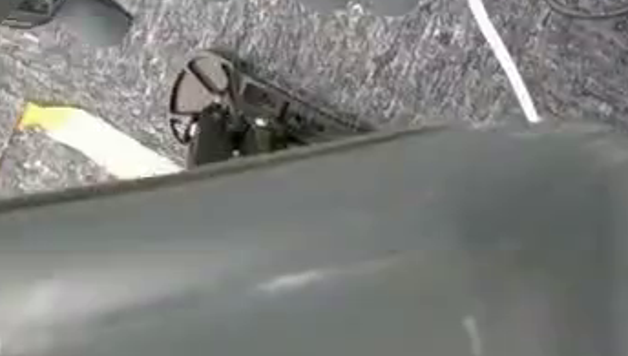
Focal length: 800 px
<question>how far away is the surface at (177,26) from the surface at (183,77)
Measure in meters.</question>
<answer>About 0.051 m.</answer>
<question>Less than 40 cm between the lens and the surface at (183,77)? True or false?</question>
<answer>False.</answer>
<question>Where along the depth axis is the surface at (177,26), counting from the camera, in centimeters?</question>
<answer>About 75.7 cm.</answer>
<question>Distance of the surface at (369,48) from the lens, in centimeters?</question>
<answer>About 68.8 cm.</answer>
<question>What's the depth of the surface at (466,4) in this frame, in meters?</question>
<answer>About 0.646 m.</answer>
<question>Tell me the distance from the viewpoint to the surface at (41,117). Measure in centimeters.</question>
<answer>About 86.0 cm.</answer>
